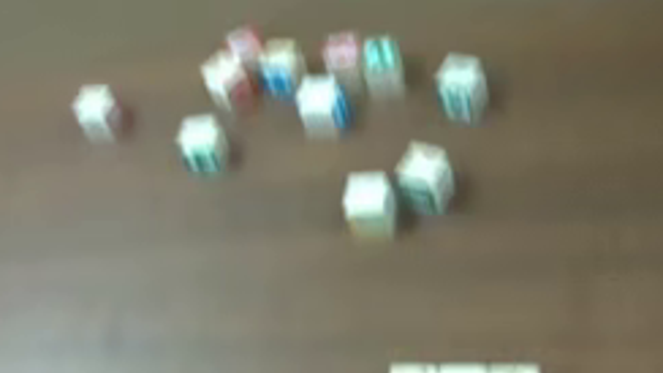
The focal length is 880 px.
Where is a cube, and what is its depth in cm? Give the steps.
Pixel: (422, 172)
Edge pixels: (425, 145), (425, 213)
Apparent span = 213 - 145 = 68 px
Physical span ~ 5.0 cm
Depth = focal length * physical span / apparent span = 880 * 5.0 / 68 = 64.7 cm
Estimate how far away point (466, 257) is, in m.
0.620
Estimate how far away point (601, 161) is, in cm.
65.0
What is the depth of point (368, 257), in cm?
64.3
